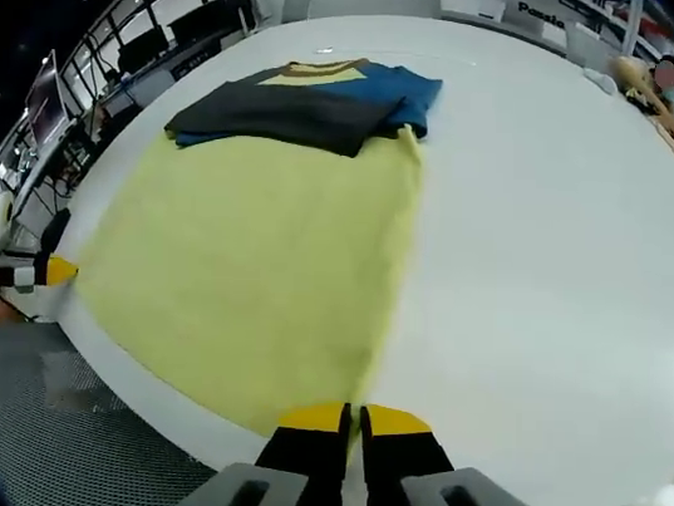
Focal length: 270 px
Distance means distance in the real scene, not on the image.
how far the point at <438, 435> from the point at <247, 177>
Around 0.224 metres.
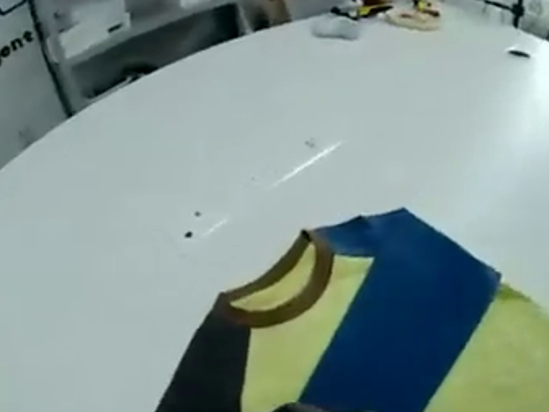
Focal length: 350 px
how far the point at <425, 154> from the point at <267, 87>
Around 0.296 metres.
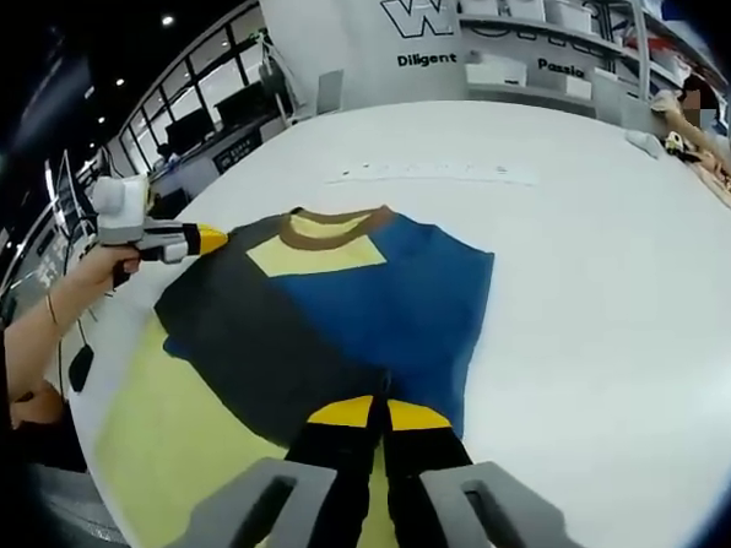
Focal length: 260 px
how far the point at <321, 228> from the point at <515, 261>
Around 0.162 metres.
